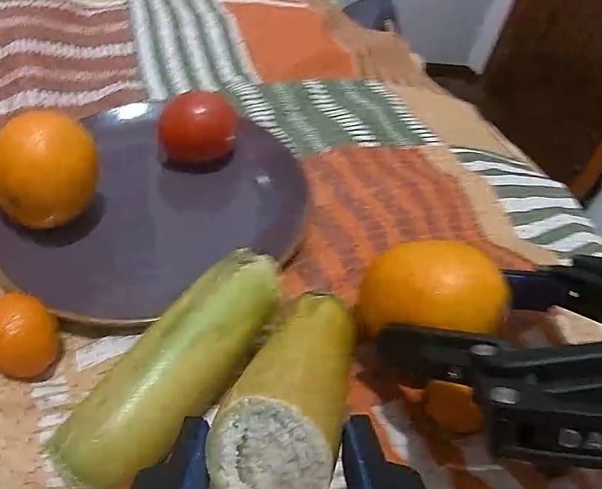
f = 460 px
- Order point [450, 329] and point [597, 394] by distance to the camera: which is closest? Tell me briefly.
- Point [597, 394] is nearer the lens.
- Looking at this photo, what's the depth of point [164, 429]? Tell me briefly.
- About 13.7 centimeters from the camera.
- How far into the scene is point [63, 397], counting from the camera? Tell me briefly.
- Point [63, 397] sits about 16.3 centimeters away.
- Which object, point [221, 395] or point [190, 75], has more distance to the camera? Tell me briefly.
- Point [190, 75] is farther.
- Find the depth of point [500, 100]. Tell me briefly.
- About 201.5 centimeters from the camera.
